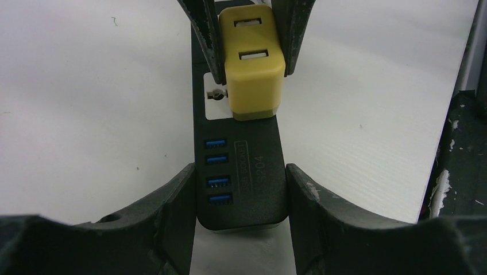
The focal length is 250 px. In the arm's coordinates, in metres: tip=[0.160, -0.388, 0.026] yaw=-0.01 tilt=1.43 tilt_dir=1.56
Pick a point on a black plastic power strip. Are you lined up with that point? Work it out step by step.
Black plastic power strip: pixel (239, 160)
Spot straight below the gripper: (244, 169)
Error right in the picture ≈ -0.001 m
Error up in the picture ≈ -0.002 m
Picture right, in the arm's axes = (cos(yaw), sin(yaw)) = (cos(-0.01), sin(-0.01)) = (1.000, -0.010)
Picture up, in the arm's axes = (-sin(yaw), cos(yaw)) = (0.010, 1.000)
Move = error right * picture right + error up * picture up = -0.001 * (1.000, -0.010) + (-0.002) * (0.010, 1.000) = (-0.001, -0.002) m
Goal = tip + move = (0.160, -0.388) + (-0.001, -0.002) = (0.159, -0.390) m
Length of the move = sqrt((-0.001)^2 + (-0.002)^2) = 0.002 m
Lined up (within 0.02 m)? 0.002 < 0.02, so yes
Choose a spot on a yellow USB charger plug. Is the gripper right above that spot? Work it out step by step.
Yellow USB charger plug: pixel (254, 57)
Spot straight below the gripper: (244, 169)
Error right in the picture ≈ 0.009 m
Error up in the picture ≈ 0.023 m
Picture right, in the arm's axes = (cos(yaw), sin(yaw)) = (cos(-0.01), sin(-0.01)) = (1.000, -0.010)
Picture up, in the arm's axes = (-sin(yaw), cos(yaw)) = (0.010, 1.000)
Move = error right * picture right + error up * picture up = 0.009 * (1.000, -0.010) + 0.023 * (0.010, 1.000) = (0.009, 0.023) m
Goal = tip + move = (0.160, -0.388) + (0.009, 0.023) = (0.169, -0.365) m
Length of the move = sqrt(0.009^2 + 0.023^2) = 0.025 m
Lined up (within 0.02 m)? 0.025 >= 0.02, so no
